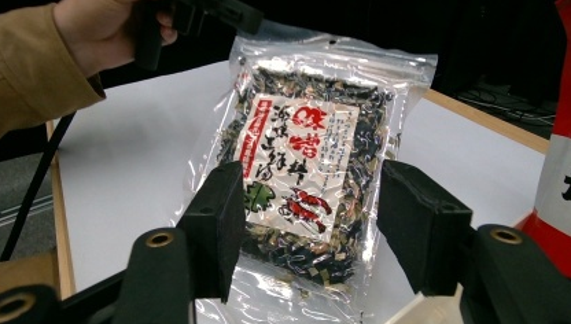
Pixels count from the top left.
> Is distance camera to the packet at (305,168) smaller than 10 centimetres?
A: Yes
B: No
B
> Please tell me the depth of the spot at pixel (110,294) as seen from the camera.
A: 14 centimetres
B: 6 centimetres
B
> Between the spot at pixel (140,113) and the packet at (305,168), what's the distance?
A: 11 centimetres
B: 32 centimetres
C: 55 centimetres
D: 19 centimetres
B
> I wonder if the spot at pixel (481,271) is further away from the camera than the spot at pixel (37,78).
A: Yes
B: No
B
